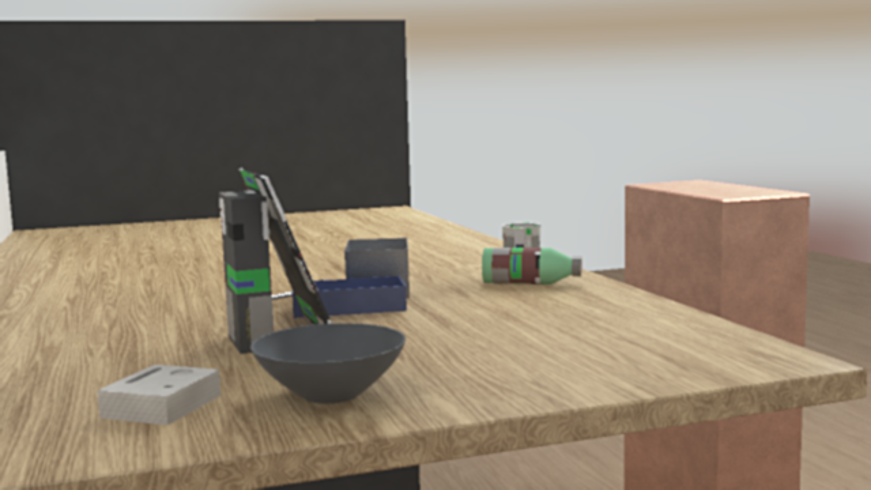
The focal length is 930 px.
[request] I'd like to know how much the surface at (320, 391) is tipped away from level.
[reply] about 43°
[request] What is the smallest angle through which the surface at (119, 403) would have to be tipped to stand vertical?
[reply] about 0°
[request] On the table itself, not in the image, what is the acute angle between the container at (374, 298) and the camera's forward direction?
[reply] about 81°
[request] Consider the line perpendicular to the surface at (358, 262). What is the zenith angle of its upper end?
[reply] about 90°
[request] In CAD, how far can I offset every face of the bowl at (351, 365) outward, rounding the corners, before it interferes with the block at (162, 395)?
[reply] about 0.042 m
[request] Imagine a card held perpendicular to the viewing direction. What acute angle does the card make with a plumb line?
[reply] about 9°
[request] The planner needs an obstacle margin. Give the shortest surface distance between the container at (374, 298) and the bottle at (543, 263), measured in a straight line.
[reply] about 0.141 m
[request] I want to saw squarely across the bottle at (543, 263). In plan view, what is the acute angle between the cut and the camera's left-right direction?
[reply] about 77°
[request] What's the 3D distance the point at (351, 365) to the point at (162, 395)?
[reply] about 0.167 m
